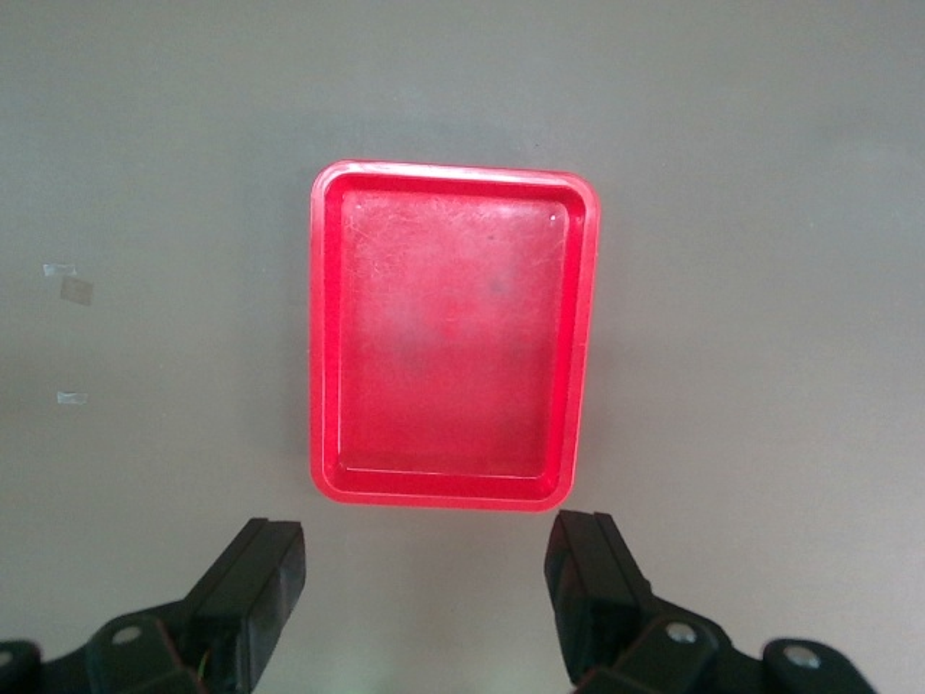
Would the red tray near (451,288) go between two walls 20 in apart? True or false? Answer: true
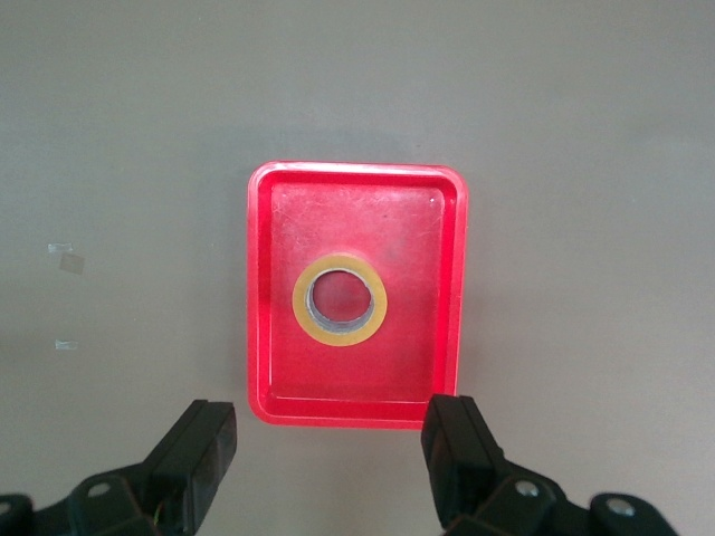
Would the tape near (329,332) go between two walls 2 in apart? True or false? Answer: false
